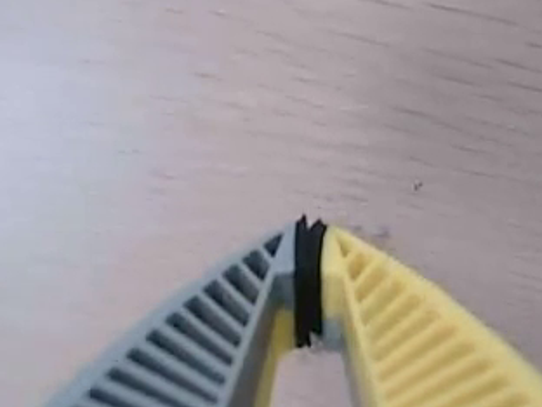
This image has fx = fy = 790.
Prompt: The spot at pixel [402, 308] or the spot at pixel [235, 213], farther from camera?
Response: spot at pixel [235, 213]

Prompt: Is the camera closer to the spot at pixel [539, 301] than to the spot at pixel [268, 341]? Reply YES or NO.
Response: NO.

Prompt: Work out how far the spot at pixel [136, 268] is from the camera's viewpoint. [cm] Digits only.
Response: 16.4

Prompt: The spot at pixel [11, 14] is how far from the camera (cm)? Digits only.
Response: 14.7

